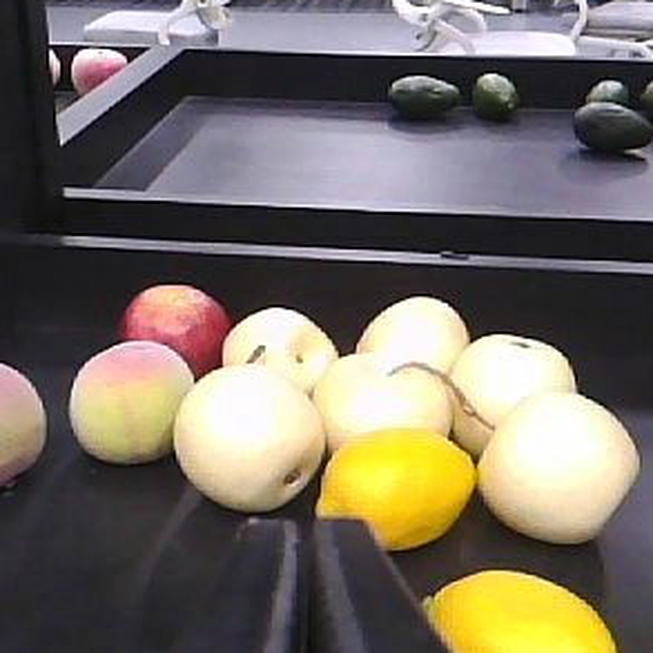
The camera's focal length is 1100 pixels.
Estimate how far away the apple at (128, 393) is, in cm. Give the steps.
Physical size ≈ 7.7 cm
Opposite edges: (107, 459), (146, 341)
Size in the image = √((146 - 107)² + (459 - 341)²) = 124 px
Depth = focal length · physical size / size in the image = 1100 · 7.7 / 124 = 68.3 cm
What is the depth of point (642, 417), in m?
0.741
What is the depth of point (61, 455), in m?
0.693
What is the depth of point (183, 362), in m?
0.702
